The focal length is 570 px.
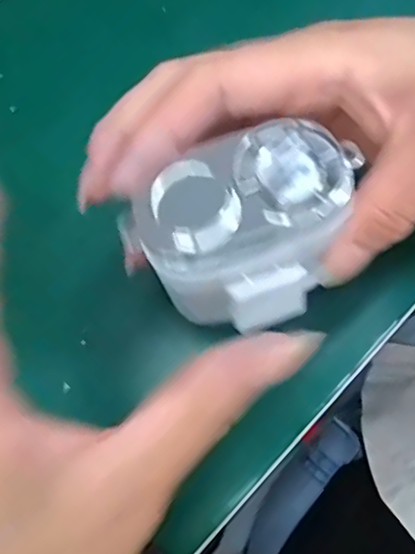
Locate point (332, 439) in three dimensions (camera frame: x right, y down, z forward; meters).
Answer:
(0.088, 0.107, 0.407)

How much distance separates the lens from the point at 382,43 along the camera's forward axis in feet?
0.544

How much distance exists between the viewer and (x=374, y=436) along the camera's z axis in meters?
0.330

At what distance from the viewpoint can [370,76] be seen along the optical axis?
164mm

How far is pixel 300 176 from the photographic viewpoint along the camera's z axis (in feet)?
0.563

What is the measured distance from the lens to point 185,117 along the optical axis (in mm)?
168

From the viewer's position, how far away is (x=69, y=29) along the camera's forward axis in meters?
0.329

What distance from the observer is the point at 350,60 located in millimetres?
162

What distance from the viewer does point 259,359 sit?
0.143 meters

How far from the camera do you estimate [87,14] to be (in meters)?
0.333
